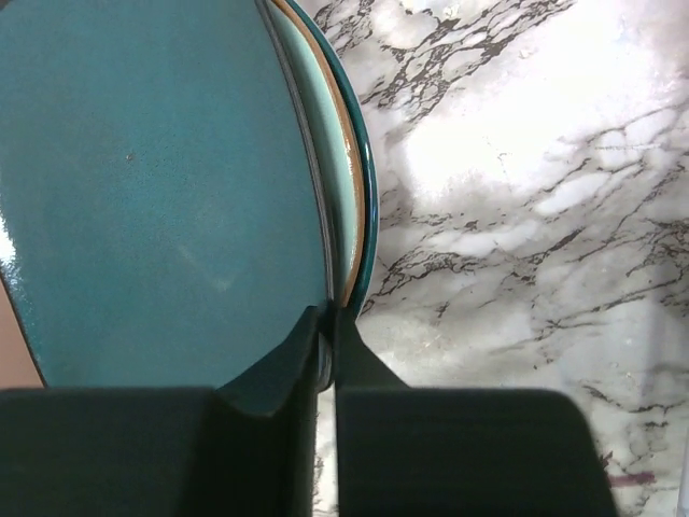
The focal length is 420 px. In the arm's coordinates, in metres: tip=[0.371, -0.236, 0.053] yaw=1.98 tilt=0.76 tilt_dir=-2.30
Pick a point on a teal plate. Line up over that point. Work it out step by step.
Teal plate: at (166, 253)
Spot straight below the gripper: (364, 291)
Error right in the picture: about -0.088 m
Error up in the picture: about 0.015 m
Picture right, in the arm's axes = (cos(yaw), sin(yaw)) = (cos(1.98), sin(1.98)) = (-0.398, 0.917)
Picture up, in the arm's axes = (-sin(yaw), cos(yaw)) = (-0.917, -0.398)
Move = error right * picture right + error up * picture up = -0.088 * (-0.398, 0.917) + 0.015 * (-0.917, -0.398) = (0.021, -0.087) m
Target = tip + move = (0.371, -0.236) + (0.021, -0.087) = (0.392, -0.323) m
Length of the move = sqrt(0.021^2 + (-0.087)^2) = 0.089 m
Lined up before moving (within 0.02 m)? 0.089 >= 0.02, so no
